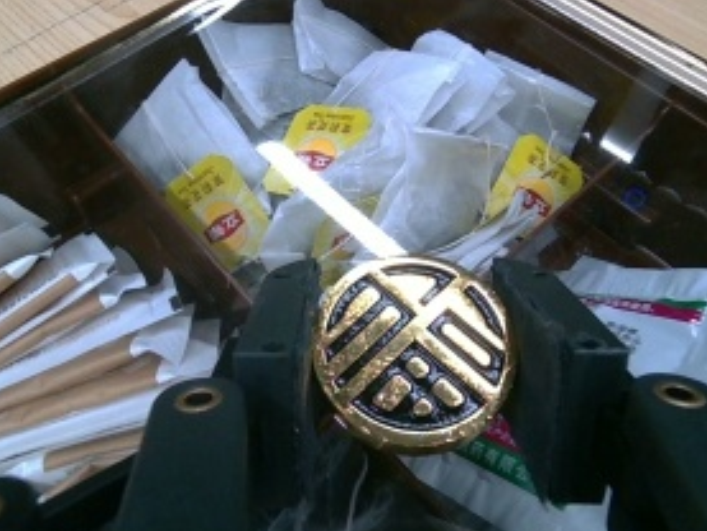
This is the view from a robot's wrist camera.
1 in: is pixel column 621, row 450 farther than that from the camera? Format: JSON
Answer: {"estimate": true}
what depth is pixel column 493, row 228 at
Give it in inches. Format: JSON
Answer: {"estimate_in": 5.6}
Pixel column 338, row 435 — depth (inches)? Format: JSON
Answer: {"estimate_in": 4.5}
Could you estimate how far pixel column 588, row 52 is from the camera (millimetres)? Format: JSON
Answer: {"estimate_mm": 167}
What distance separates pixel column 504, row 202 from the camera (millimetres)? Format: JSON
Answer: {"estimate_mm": 171}
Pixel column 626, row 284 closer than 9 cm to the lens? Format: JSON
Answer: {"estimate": false}
